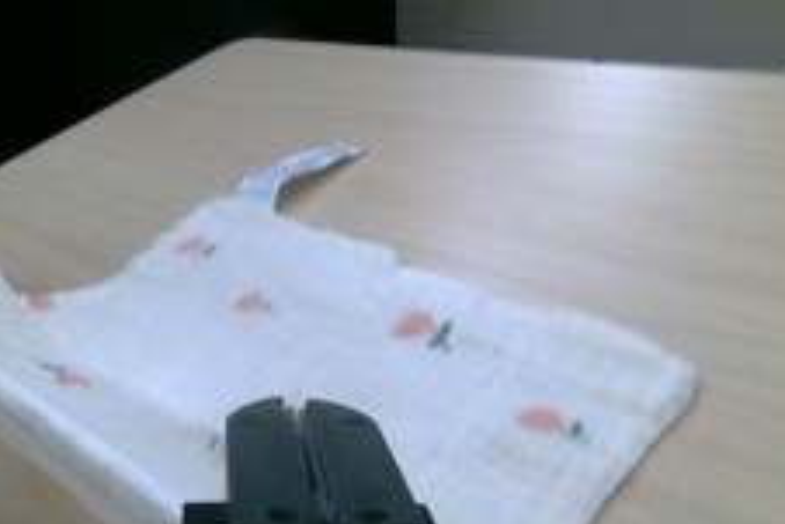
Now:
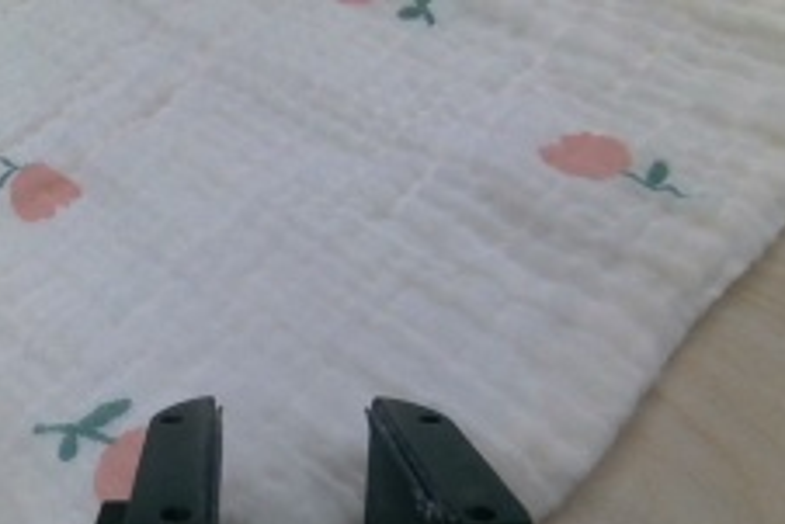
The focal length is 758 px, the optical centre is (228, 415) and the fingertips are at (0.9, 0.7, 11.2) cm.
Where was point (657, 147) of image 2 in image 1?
[575, 415]
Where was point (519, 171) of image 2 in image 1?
[505, 430]
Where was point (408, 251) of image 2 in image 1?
[452, 474]
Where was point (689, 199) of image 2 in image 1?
[594, 442]
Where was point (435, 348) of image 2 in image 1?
[474, 523]
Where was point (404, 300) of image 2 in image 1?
[453, 499]
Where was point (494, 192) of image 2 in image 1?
[494, 441]
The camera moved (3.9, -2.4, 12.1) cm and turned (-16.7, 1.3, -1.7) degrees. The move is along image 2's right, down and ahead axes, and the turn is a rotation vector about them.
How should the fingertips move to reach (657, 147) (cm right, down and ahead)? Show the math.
Same point in image 1: (575, 415)
Lens distortion: small
With the camera's turn undone = (575, 415) rotated by (16.7, -1.3, 1.7) degrees = (571, 199)
Parallax in x = 571 - 657 = -86 px
Pixels from centre = 571 - 228 = 343 px
Depth = (focal length · move right - pixels from centre · move ahead) / parallax = (758 · 3.9 - 343 · 12.1) / (-86) = (2956.2 - 4150.3) / (-86) = -1194.1 / (-86) = 13.9 cm
Right of the camera = (x - centre x) · depth / focal length = (657 - 228) · 13.9 / 758 = 7.9 cm
Down from the camera = (y - centre y) · depth / focal length = (147 - 415) · 13.9 / 758 = -4.9 cm
From the fingertips = (right, down, depth) - fingertips = (7.9, -4.9, 13.9) - (0.9, 0.7, 11.2) = (7.0, -5.6, 2.7) cm
Would the fingertips close on that exact spot? no
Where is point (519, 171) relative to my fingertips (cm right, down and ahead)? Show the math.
Same point in image 1: (505, 430)
Lens distortion: small
With the camera's turn undone = (505, 430) rotated by (16.7, -1.3, 1.7) degrees = (498, 213)
Parallax in y = 213 - 171 = 42 px
Pixels from centre = 213 - 415 = -202 px
Depth = (focal length · move down - pixels from centre · move ahead) / parallax = (758 · (-2.4) - (-202) · 12.1) / 42 = (-1819.2 - (-2444.2)) / 42 = 625 / 42 = 14.9 cm
Right of the camera = (x - centre x) · depth / focal length = (519 - 228) · 14.9 / 758 = 5.7 cm
Down from the camera = (y - centre y) · depth / focal length = (171 - 415) · 14.9 / 758 = -4.8 cm
From the fingertips = (right, down, depth) - fingertips = (5.7, -4.8, 14.9) - (0.9, 0.7, 11.2) = (4.8, -5.5, 3.7) cm
Would the fingertips close on that exact spot? no
